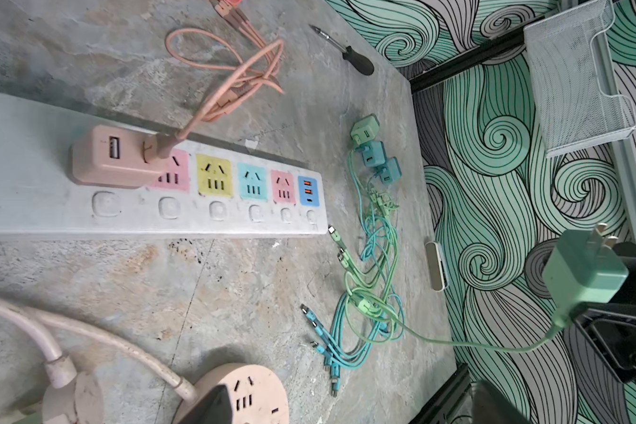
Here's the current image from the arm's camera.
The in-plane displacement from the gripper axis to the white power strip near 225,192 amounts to 11.5 centimeters left and 2.9 centimeters down.
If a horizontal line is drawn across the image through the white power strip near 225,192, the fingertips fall below it.
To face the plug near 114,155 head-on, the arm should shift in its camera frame up.
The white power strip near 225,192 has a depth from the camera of 29.7 centimeters.
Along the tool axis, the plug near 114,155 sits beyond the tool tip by 12.1 centimeters.
